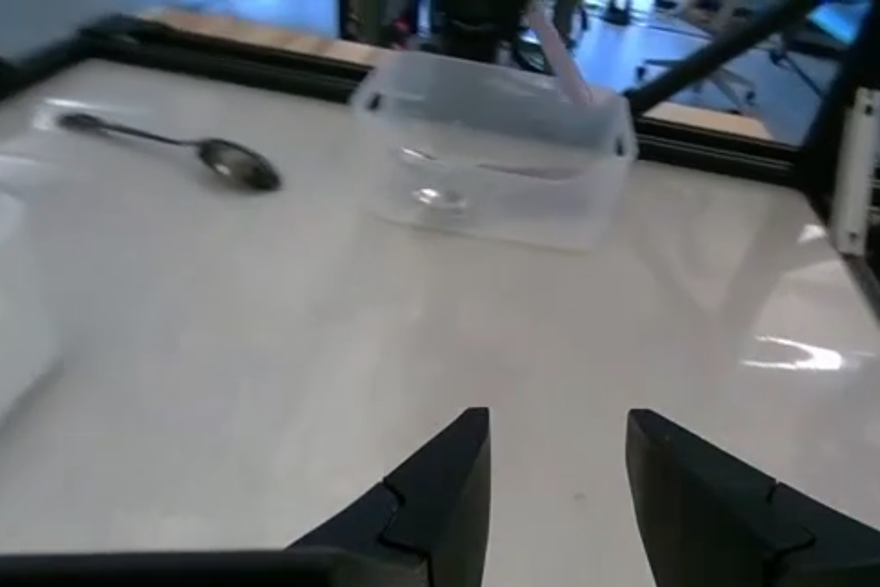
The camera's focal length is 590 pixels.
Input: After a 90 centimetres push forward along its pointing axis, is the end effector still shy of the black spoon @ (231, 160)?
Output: Nope
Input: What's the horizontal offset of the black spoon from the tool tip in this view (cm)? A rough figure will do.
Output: left 22
